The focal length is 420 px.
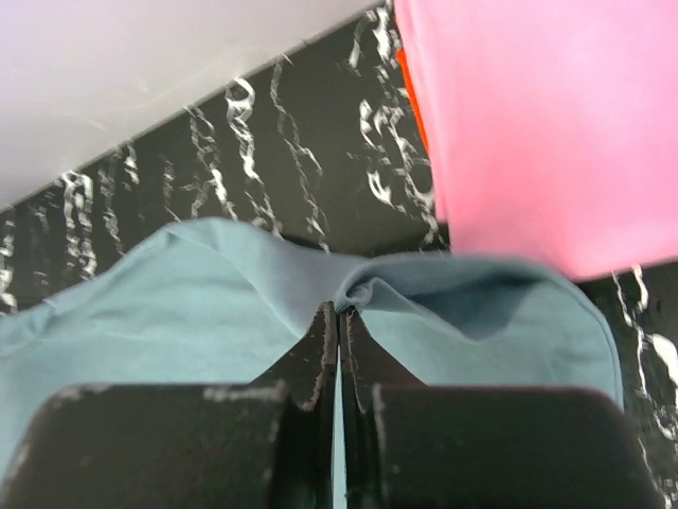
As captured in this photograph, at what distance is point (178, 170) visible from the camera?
372mm

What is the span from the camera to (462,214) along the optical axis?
234 millimetres

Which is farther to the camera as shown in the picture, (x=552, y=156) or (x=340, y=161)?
(x=340, y=161)

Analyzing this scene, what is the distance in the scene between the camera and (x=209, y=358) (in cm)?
33.5

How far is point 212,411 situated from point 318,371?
5.5 cm

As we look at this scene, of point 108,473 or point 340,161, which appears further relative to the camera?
point 340,161

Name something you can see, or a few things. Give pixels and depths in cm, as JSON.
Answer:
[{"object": "folded pink cloth t-shirt", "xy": [530, 117], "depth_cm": 21.9}]

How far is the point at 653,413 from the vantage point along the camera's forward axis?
222 millimetres

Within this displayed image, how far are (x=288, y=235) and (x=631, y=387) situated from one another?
23.9cm

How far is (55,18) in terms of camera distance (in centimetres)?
25.6

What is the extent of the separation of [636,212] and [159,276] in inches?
13.33

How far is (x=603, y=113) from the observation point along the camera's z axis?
0.676 ft

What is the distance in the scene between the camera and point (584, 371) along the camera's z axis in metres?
0.226

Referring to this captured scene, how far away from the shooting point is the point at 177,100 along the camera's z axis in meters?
0.361

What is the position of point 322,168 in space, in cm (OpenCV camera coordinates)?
(-1.6, -6.9, 31.4)

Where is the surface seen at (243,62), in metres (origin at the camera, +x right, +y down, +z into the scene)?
(-0.082, -0.160, 0.336)

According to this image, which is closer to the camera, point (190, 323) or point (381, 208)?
point (381, 208)

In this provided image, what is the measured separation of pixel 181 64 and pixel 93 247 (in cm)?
20.5
